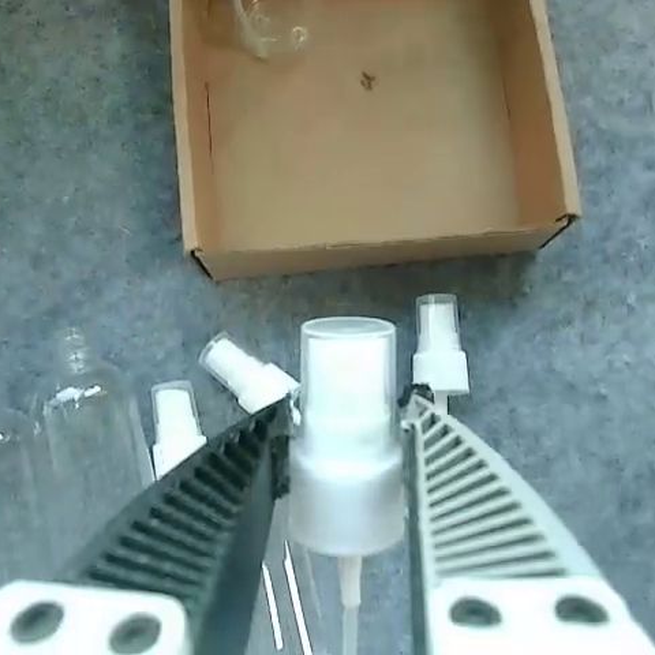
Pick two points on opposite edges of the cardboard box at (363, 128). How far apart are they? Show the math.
Physical size ≈ 15.3 cm
Edges: (177, 141), (565, 114)
Size in the image = √((565 - 177)² + (141 - 114)²) = 389 px
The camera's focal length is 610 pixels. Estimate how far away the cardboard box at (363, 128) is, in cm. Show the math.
Distance from the camera = focal length · physical size / size in the image = 610 · 15.3 / 389 = 24.0 cm
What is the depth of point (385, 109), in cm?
29.0
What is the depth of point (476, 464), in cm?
10.8
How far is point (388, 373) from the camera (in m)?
0.123
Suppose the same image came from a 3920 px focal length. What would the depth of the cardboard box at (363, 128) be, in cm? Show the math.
Distance from the camera = focal length · physical size / size in the image = 3920 · 15.3 / 389 = 154.2 cm
